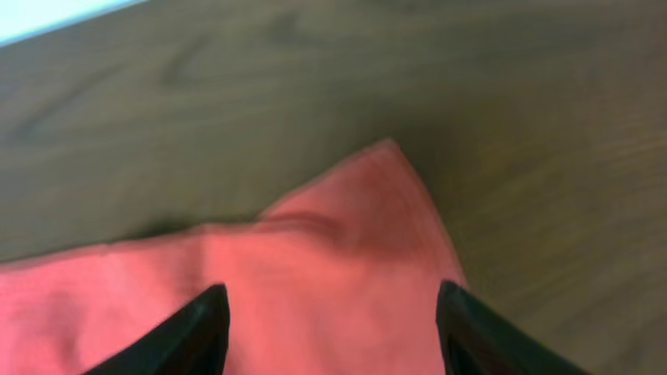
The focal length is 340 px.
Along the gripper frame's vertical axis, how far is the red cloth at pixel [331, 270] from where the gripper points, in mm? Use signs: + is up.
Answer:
-58
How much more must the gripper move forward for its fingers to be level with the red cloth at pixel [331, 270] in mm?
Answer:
91
